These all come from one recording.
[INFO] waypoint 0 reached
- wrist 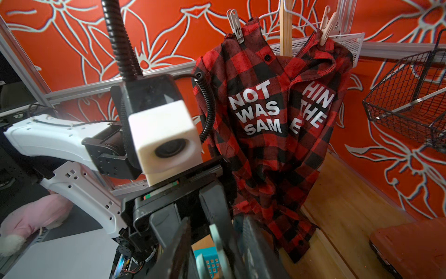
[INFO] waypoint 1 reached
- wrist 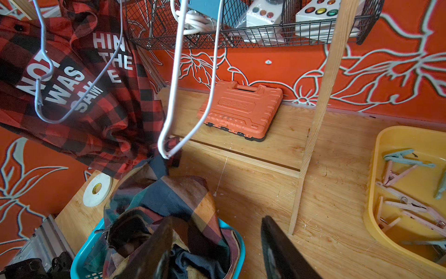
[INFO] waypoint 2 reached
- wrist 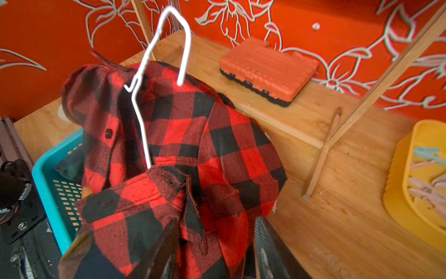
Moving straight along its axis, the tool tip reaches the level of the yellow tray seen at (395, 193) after 155 millimeters.
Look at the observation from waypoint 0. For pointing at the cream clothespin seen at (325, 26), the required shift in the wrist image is up.
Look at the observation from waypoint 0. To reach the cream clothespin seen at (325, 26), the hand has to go right.
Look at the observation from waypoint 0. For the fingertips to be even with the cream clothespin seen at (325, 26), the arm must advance 345 millimeters.
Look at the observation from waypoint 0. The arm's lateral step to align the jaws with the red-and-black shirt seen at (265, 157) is 131 millimeters to the right.
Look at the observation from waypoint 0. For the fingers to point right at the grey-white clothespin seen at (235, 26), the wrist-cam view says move up.
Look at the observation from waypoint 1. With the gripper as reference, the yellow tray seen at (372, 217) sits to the right.
